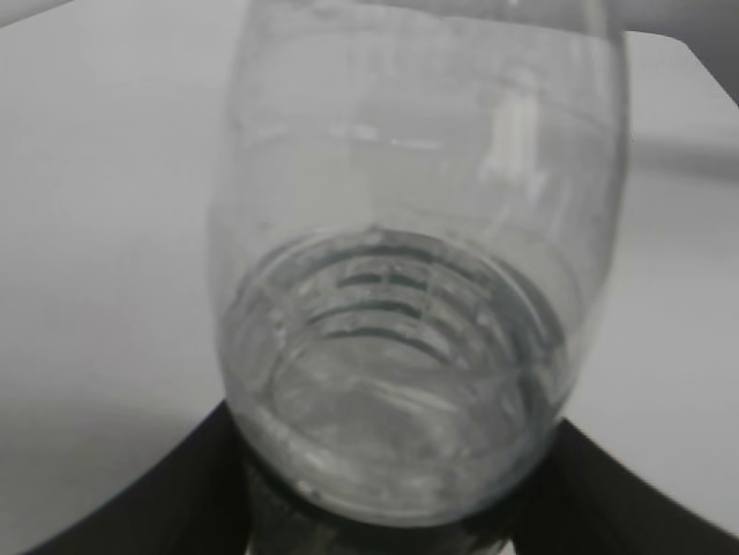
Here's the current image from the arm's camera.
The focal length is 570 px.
Which way is the bottle seen at (413, 214), left or right of the gripper jaws?
For the bottle seen at (413, 214), it's right.

What advance is still needed to bring the fingertips level with the bottle seen at (413, 214)?
The bottle seen at (413, 214): 18.6 cm.

